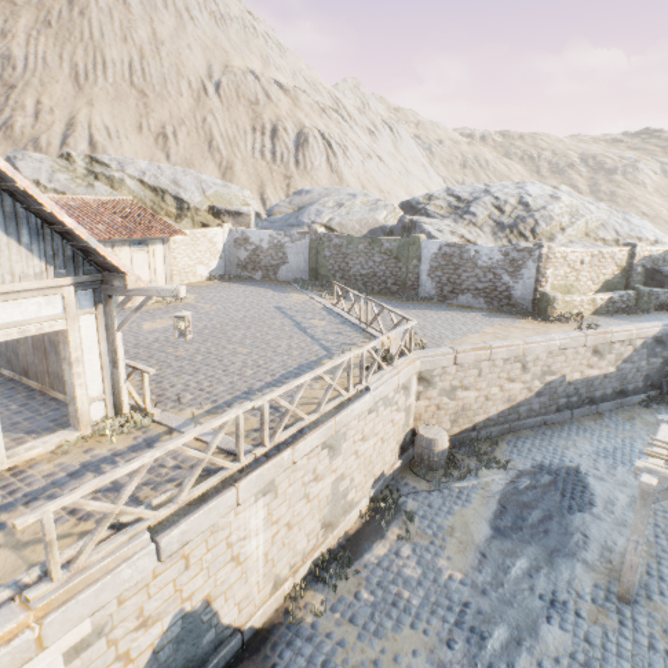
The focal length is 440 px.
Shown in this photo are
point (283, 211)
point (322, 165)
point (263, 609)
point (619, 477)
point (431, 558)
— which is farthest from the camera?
point (322, 165)

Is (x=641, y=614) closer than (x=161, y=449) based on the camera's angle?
No

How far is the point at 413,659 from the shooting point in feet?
26.6

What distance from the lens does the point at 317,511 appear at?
1004cm

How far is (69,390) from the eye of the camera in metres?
8.88

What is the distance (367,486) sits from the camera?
1202 cm

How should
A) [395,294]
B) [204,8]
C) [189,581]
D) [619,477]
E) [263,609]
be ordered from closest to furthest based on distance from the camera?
[189,581] < [263,609] < [619,477] < [395,294] < [204,8]

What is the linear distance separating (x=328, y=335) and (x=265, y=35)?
8231cm

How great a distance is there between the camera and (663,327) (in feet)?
57.8

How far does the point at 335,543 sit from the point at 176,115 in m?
55.2

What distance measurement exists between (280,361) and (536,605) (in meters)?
8.51

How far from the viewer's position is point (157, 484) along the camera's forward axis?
7.60 metres

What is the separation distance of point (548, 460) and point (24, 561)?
13.6 metres

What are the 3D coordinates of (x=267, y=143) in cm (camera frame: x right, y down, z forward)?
(-776, -2294, 5240)

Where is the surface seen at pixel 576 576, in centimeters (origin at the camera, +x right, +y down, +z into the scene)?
(541, 535, 972)

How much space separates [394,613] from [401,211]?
77.2 feet

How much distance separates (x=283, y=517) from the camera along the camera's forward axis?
8.95 meters

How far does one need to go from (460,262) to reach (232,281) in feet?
43.3

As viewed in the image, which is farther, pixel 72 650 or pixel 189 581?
pixel 189 581

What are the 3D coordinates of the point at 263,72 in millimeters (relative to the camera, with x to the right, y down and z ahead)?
(-10753, -40963, 67497)

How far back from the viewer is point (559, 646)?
27.0 feet

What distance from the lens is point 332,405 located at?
998 cm

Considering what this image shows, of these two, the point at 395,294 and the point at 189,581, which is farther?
the point at 395,294
